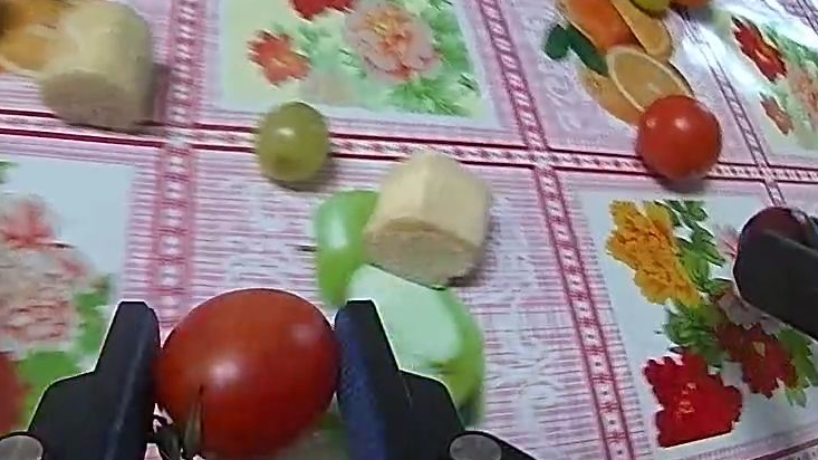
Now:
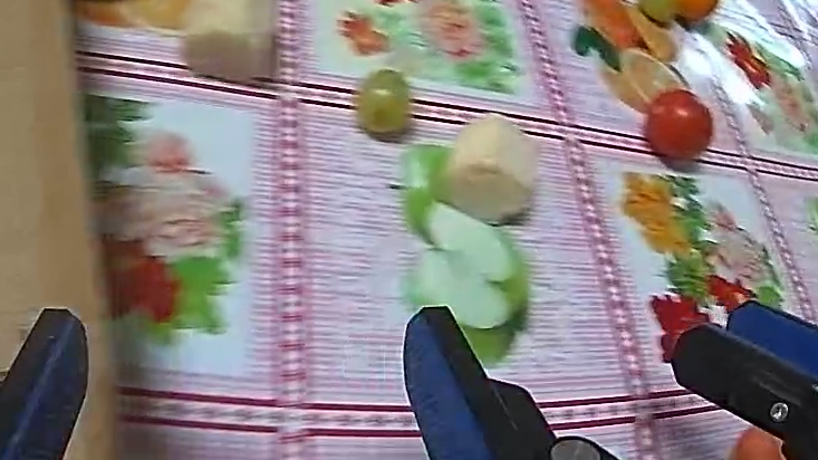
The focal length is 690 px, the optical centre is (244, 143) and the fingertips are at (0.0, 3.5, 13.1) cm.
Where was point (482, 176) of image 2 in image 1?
[410, 234]
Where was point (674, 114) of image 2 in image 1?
[671, 126]
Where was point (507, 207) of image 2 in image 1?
[450, 266]
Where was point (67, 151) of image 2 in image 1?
out of view
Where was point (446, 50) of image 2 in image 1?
[385, 69]
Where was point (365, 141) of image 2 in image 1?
[272, 192]
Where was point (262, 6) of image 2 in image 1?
[142, 35]
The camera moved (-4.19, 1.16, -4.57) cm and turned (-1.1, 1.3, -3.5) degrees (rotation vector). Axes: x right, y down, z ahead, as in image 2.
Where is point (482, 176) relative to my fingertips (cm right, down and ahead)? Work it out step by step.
Same point in image 1: (410, 234)
Lens distortion: too large to triangulate
Estimated depth ≈ 22.2 cm
Right of the camera ≈ 8.0 cm
Down from the camera ≈ 1.1 cm
Offset = (right, down, depth) - fingertips = (8.0, 1.1, 22.2) - (0.0, 3.5, 13.1) = (8.0, -2.4, 9.1) cm
Is that point where the fingertips would close? no
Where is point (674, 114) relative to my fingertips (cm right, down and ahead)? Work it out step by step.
Same point in image 1: (671, 126)
Lens distortion: too large to triangulate
Estimated depth ≈ 26.0 cm
Right of the camera ≈ 18.9 cm
Down from the camera ≈ -1.3 cm
Offset = (right, down, depth) - fingertips = (18.9, -1.3, 26.0) - (0.0, 3.5, 13.1) = (18.9, -4.8, 12.9) cm
Is that point where the fingertips would close? no
